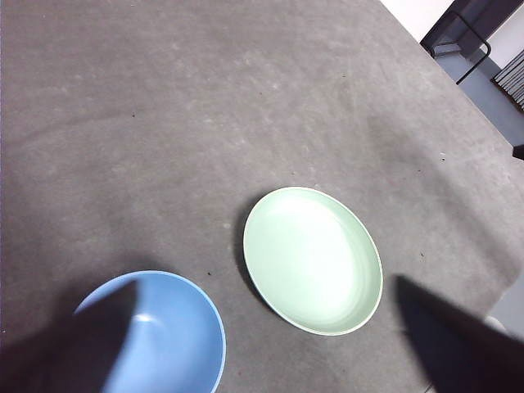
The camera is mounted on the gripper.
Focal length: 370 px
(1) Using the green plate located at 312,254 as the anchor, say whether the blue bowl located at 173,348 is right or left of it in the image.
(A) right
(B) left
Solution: (B) left
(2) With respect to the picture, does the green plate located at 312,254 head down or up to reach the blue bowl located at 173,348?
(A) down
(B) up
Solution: (A) down
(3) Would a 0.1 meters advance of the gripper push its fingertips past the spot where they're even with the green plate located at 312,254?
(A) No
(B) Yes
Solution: (A) No
